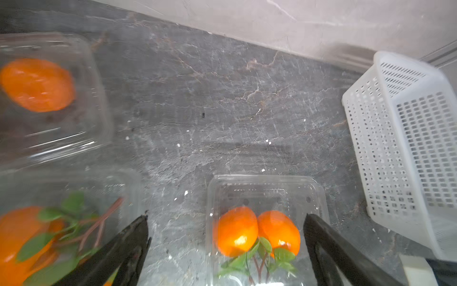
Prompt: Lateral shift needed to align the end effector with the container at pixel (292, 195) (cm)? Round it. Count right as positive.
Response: 12

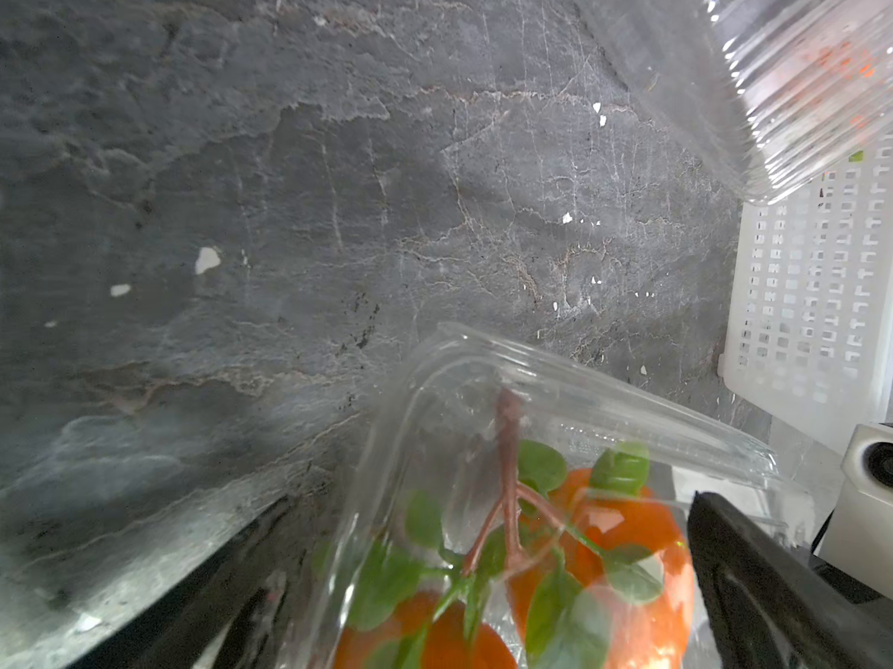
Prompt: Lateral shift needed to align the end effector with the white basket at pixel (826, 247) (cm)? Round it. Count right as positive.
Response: 23

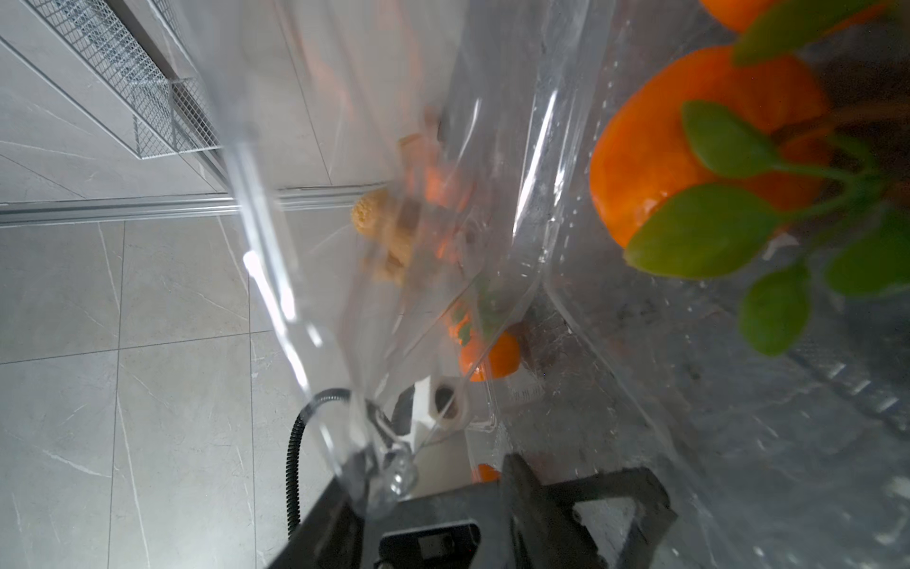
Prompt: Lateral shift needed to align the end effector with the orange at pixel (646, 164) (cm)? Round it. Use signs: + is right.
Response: 6

